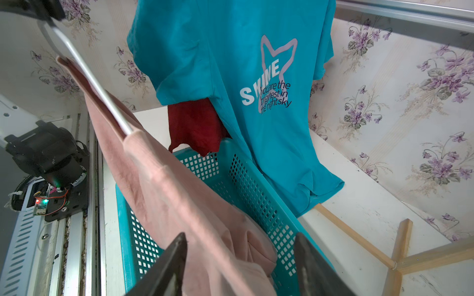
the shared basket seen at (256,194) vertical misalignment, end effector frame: Down by 16.3 cm
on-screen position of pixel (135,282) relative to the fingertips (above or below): Below
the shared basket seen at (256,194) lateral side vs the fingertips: Right
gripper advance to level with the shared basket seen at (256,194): 22.2 cm
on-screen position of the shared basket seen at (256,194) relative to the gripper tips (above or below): Above
